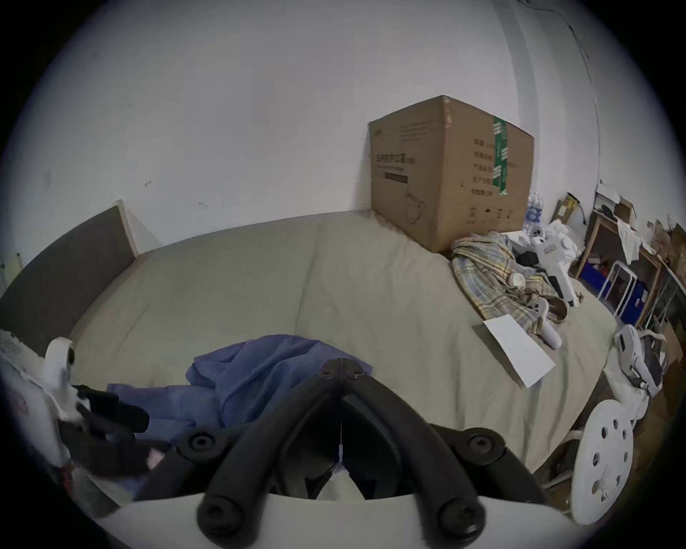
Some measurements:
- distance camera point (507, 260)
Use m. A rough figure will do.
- 0.41 m or so.
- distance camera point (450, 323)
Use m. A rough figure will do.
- 0.35 m or so.
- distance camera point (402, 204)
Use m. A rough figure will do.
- 0.77 m or so.
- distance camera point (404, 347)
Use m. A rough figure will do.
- 0.32 m or so.
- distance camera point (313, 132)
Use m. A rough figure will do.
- 0.84 m or so.
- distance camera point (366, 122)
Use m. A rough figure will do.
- 0.86 m or so.
